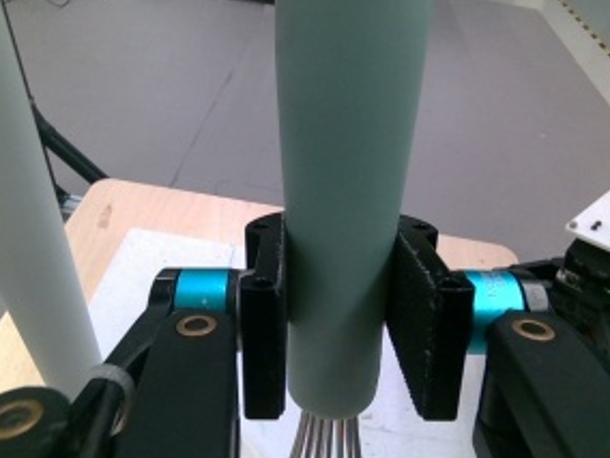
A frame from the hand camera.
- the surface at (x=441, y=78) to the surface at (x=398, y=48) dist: 9 feet
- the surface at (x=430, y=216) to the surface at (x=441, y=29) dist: 6 feet
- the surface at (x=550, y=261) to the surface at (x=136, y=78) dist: 7 feet
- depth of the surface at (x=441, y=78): 8 feet
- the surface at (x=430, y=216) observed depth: 6 feet
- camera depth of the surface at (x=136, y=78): 7 feet
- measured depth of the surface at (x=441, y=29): 10 feet
